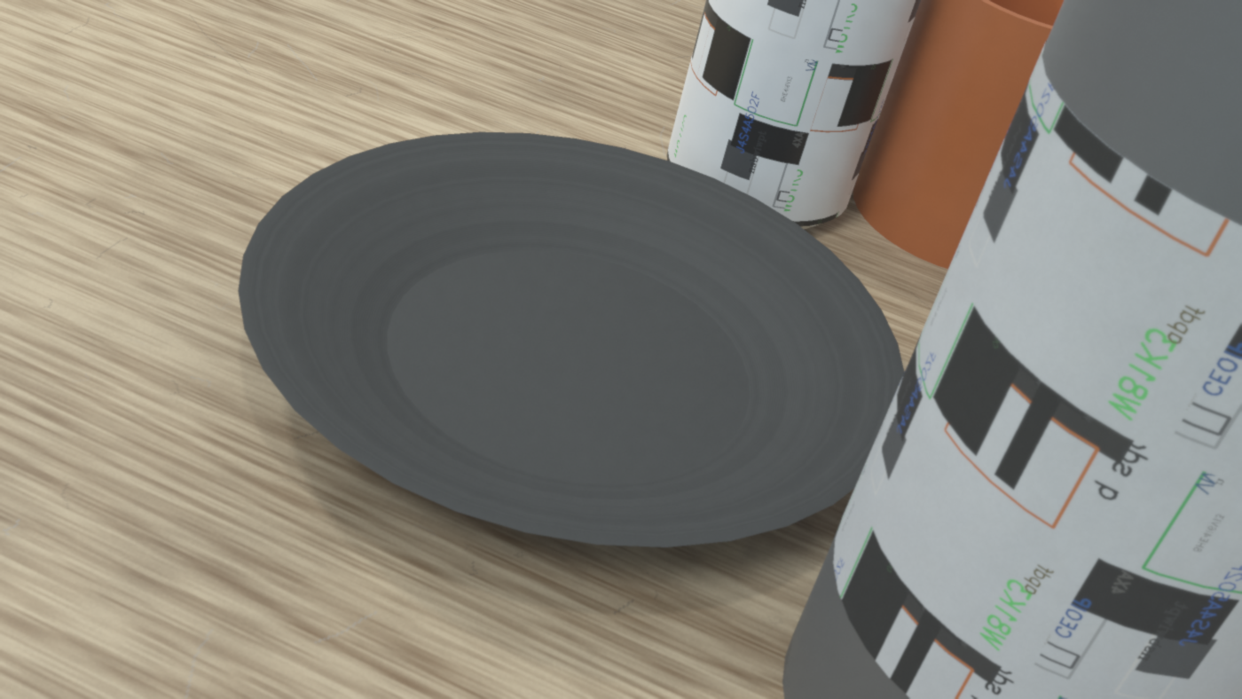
Q1. For this image, determine the depth of the plate near (569, 338).
A1. ~385mm.

Q2. At what distance from the camera does pixel (522, 76) appear?
A2. ~519mm.

Q3. Which is farther away in this picture, pixel (1103, 188) or pixel (924, 239)?
A3. Pixel (924, 239).

Q4. How far is pixel (697, 643) from where the picture was taken?
A4. ~309mm.

Q5. closest to cam between pixel (656, 194) and pixel (1135, 687)?
A5. Pixel (1135, 687).

Q6. So how far away from us is pixel (708, 275) in this picture?
A6. ~418mm.

Q7. Can you estimate how far the plate near (569, 338) is from pixel (522, 76)?
A7. ~171mm.

